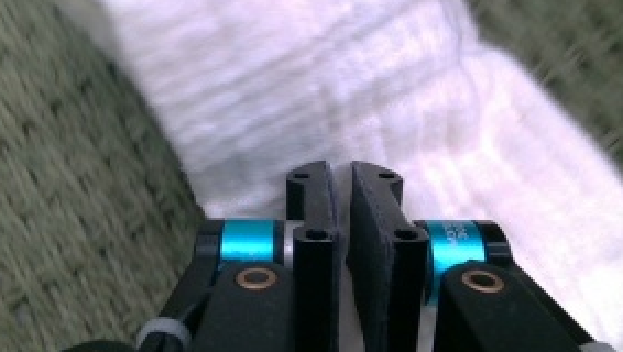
> Could you figure out which of the towel at x=355, y=49 and the spot at pixel x=586, y=97 is farther away?
1) the spot at pixel x=586, y=97 2) the towel at x=355, y=49
1
> Need to know if the spot at pixel x=243, y=60 is further from the camera than the spot at pixel x=27, y=128.
1) Yes 2) No
2
> The spot at pixel x=447, y=130 — depth?
1) 11 cm 2) 8 cm
1
> In three-dimensional space, how far apart are the spot at pixel x=27, y=128 and the spot at pixel x=243, y=60?
1) 8 cm 2) 12 cm
1
> Not the pixel distance, the real one: how far is the spot at pixel x=593, y=155 from the towel at x=355, y=49?
1) 12 cm 2) 7 cm
2
> Work out how far the spot at pixel x=582, y=282 is from the camera's viewpoint.
1) 19 cm 2) 10 cm
2
> What's the camera depth reading for the spot at pixel x=593, y=155?
1) 3 cm 2) 6 cm 3) 1 cm 4) 12 cm
4
> what depth is the spot at pixel x=443, y=89 at
1) 11 cm 2) 7 cm
1
